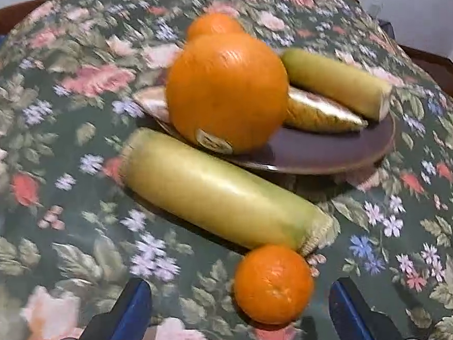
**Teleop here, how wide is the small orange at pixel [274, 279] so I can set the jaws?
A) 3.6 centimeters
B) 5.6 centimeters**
A

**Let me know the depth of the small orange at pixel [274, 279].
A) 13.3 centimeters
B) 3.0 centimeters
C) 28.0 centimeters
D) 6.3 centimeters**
A

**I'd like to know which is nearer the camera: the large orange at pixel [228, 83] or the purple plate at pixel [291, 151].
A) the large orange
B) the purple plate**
A

